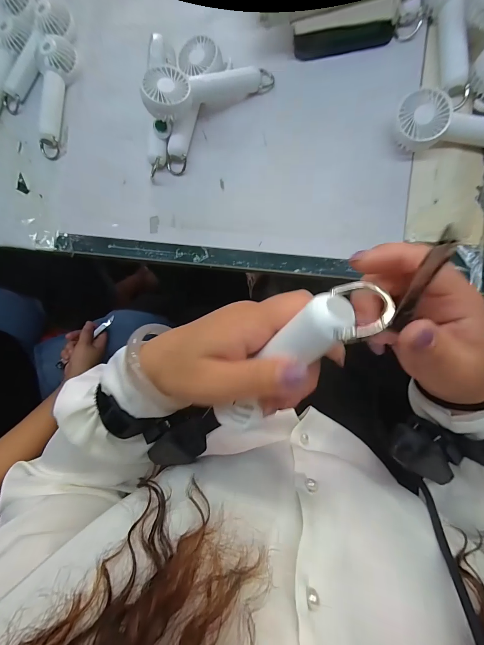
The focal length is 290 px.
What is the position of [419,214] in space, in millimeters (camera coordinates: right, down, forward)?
(203, -124, 326)

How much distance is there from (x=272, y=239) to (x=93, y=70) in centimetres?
35.8

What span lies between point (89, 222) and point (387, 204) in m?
0.386

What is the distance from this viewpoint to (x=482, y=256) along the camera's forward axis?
0.312m

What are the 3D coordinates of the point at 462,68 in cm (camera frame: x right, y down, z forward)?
(24.4, -28.0, 31.6)

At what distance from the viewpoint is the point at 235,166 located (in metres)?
0.369

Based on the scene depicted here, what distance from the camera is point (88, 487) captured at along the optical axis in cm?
26.2

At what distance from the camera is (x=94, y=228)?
39.1 centimetres

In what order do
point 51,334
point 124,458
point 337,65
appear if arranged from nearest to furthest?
point 124,458 → point 337,65 → point 51,334

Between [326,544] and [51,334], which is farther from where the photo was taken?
[51,334]

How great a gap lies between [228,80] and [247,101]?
0.117 feet

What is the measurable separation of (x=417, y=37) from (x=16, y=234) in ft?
1.901

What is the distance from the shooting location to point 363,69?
0.354m

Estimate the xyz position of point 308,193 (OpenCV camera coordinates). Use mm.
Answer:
(84, -161, 358)

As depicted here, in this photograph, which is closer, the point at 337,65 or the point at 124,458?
the point at 124,458

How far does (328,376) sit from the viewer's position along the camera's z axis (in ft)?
1.179

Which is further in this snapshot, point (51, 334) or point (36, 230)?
point (51, 334)

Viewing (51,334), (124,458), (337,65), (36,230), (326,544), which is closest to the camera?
(326,544)

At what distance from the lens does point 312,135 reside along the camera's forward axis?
1.176 feet

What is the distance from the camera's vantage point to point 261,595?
156 millimetres

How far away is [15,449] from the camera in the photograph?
42.4cm

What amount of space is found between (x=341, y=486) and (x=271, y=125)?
40.9 centimetres

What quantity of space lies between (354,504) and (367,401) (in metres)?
0.158
